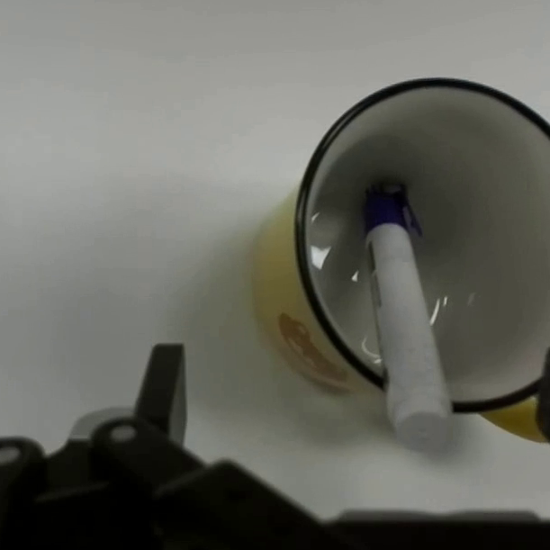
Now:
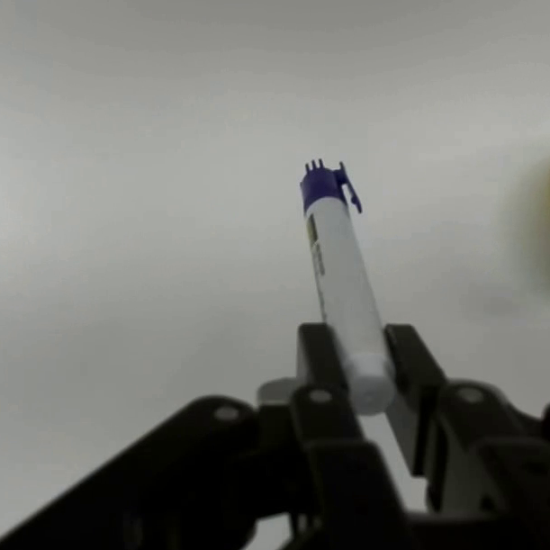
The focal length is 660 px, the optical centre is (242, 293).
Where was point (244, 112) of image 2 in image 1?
out of view
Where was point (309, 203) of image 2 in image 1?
moved
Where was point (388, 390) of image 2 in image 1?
on the gripper
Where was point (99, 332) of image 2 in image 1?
out of view
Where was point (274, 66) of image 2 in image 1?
out of view
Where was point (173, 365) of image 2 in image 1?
out of view
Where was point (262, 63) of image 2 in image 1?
out of view
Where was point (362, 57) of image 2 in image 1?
out of view
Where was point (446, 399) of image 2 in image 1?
on the gripper
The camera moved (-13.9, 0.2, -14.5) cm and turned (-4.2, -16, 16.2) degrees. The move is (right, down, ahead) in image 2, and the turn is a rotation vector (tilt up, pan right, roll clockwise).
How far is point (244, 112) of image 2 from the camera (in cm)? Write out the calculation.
Match in image 1: out of view, so can't triangulate
Estimated depth ~ 42.1 cm
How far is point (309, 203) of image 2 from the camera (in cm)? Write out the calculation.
Match in image 1: it moved, so can't triangulate
Estimated depth ~ 22.8 cm
